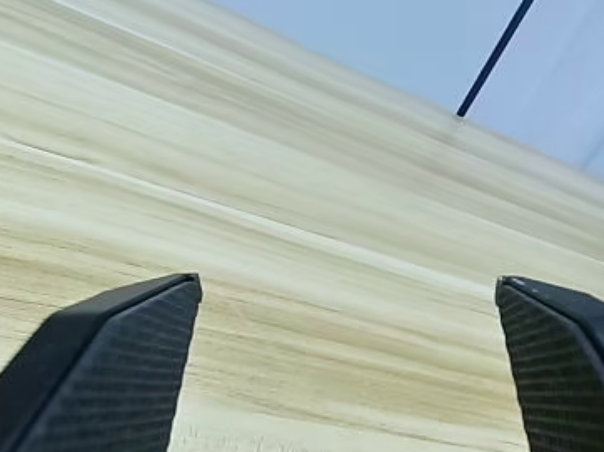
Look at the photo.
**Question:** how much deeper in the frame is the spot at pixel (262,236) than the spot at pixel (62,247)
[inches]
**Answer:** The depth offset of the spot at pixel (262,236) relative to the spot at pixel (62,247) is 2.8 inches.

**Question:** Depth-wise, the spot at pixel (69,92) or the spot at pixel (316,119): which comes first?
**Answer:** Checking the spot at pixel (69,92) against the spot at pixel (316,119), the one with less depth is the spot at pixel (69,92).

**Question:** depth of the spot at pixel (372,264)
[inches]
**Answer:** From the viewpoint of this photo, the spot at pixel (372,264) is 13.1 inches away.

**Question:** Report the depth value at the spot at pixel (476,167). [inches]
**Answer:** The distance from the camera to the spot at pixel (476,167) is 25.1 inches.

